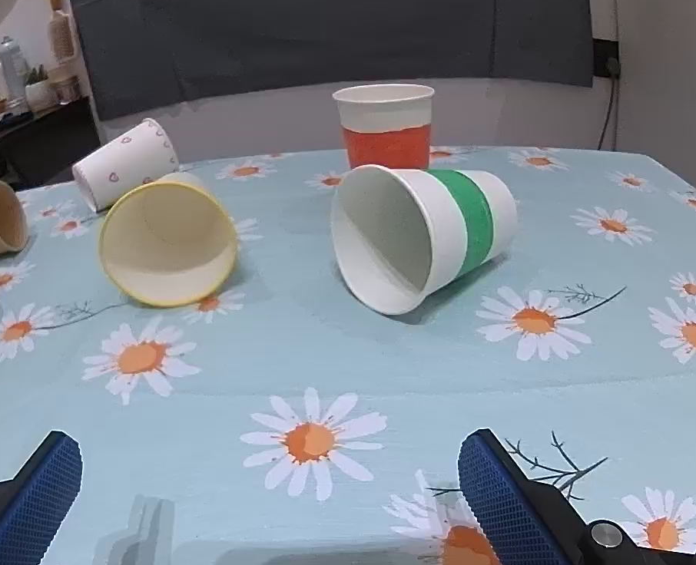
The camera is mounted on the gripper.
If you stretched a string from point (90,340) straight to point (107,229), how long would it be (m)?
0.064 m.

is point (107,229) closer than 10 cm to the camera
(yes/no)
No.

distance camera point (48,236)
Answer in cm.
37.5 cm.

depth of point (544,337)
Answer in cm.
22.2 cm.

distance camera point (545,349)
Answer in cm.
21.4 cm.

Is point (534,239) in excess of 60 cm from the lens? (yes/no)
No.

